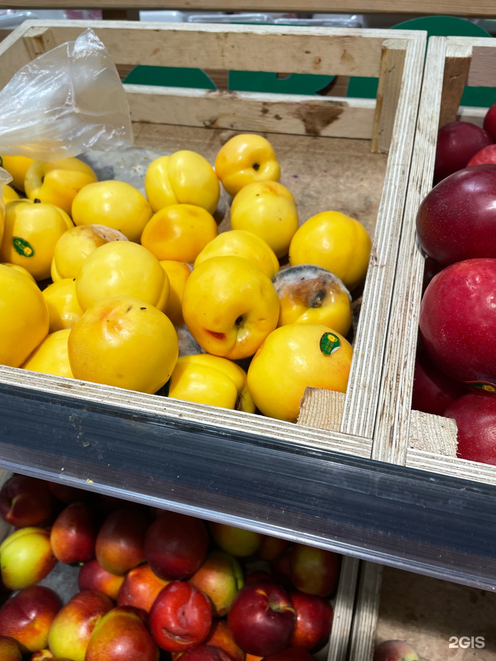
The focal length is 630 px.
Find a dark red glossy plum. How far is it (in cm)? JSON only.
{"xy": [176, 545], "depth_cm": 50.3}
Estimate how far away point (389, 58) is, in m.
0.66
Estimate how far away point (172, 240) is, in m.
0.59
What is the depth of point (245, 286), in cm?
48.3
